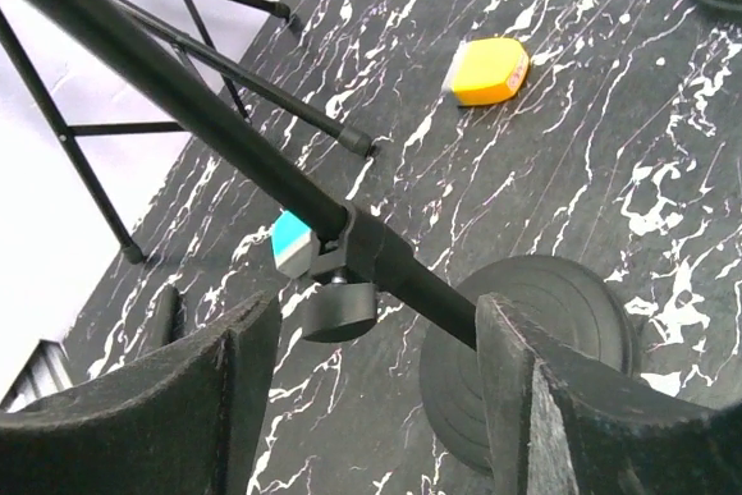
Prompt: Determine the physical width of the small yellow block near <491, 62>. (Unit: inches) Roughly is fine. Don't use digits.
Response: Two inches.

Prompt: What is the distance between the camera and the small yellow block near <491, 62> in inches? Roughly is fine. Don't use digits.
Response: Fifteen inches.

